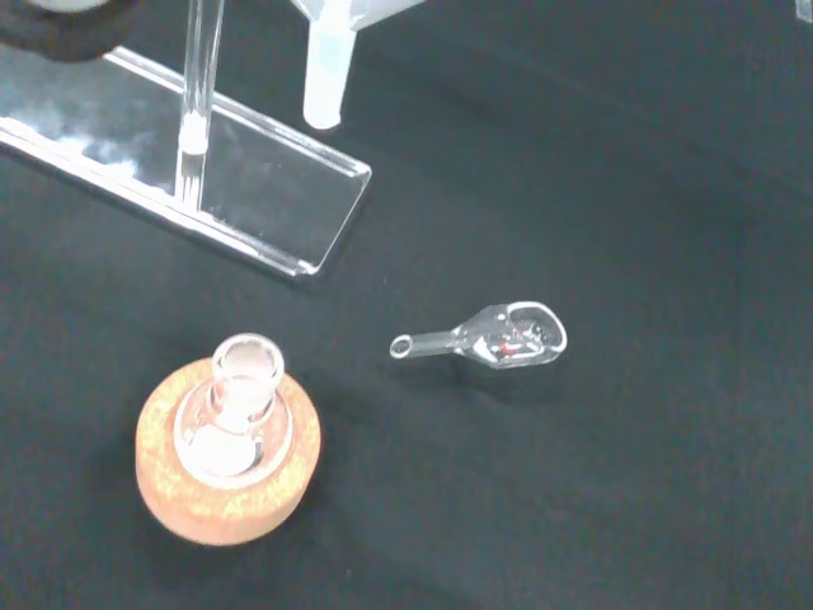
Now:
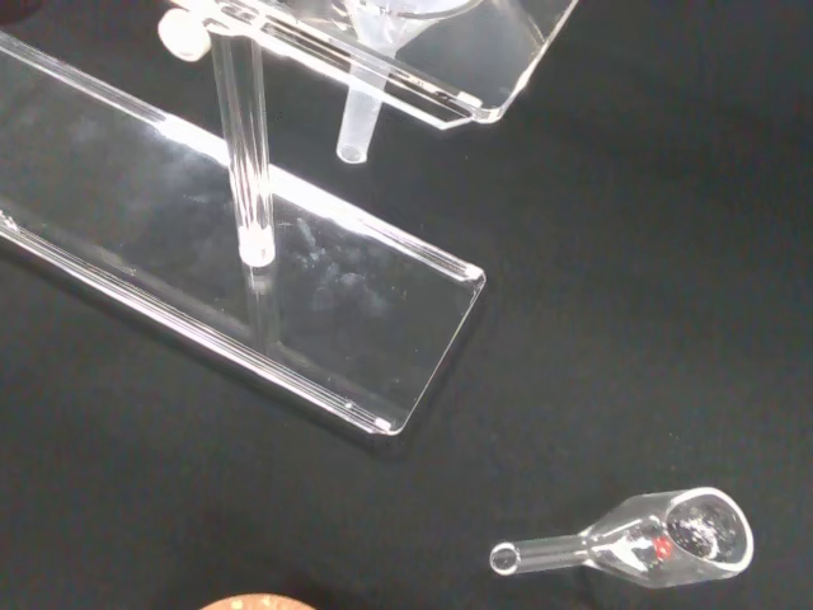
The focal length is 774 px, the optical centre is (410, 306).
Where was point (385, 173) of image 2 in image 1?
[287, 96]
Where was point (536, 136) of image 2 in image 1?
[401, 78]
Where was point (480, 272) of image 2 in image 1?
[367, 168]
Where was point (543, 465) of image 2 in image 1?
[421, 297]
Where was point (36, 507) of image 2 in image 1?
[30, 318]
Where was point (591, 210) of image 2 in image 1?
[445, 131]
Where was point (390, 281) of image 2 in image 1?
[299, 171]
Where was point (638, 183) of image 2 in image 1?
[478, 115]
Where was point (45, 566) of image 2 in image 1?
[44, 358]
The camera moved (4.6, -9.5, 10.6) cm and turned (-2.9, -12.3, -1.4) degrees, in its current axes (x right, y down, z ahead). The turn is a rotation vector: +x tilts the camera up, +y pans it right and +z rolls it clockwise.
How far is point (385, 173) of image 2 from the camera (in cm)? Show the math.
In image 1: (287, 96)
Lens distortion: small
Corrected for the turn = (287, 96) rotated by (2.9, 12.3, 1.4) degrees = (459, 55)
Disparity in y = 55 - 173 = -118 px
Pixels from centre = 55 - 306 = -251 px
Depth = (focal length × move down - pixels from centre × move ahead) / disparity = (774 × (-9.5) - (-251) × 10.6) / (-118) = (-7353 - (-2660.6)) / (-118) = -4692.4 / (-118) = 39.8 cm
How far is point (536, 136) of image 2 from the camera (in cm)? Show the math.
In image 1: (401, 78)
Lens distortion: small
Corrected for the turn = (401, 78) rotated by (2.9, 12.3, 1.4) degrees = (577, 31)
Disparity in y = 31 - 136 = -105 px
Pixels from centre = 31 - 306 = -275 px
Depth = (focal length × move down - pixels from centre × move ahead) / disparity = (774 × (-9.5) - (-275) × 10.6) / (-105) = (-7353 - (-2915)) / (-105) = -4438 / (-105) = 42.3 cm
